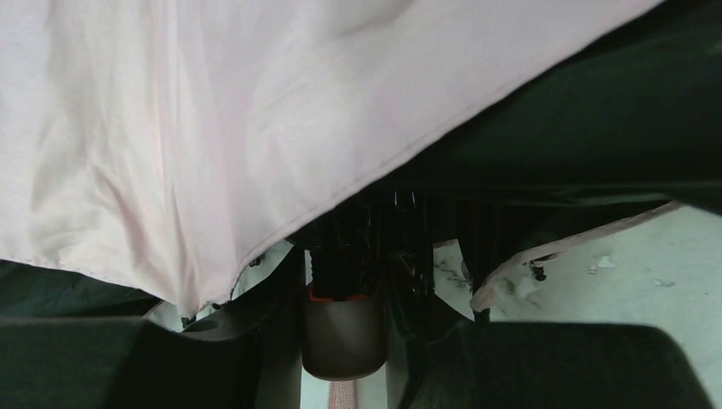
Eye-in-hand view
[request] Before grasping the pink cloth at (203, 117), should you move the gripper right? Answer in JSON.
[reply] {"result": false}
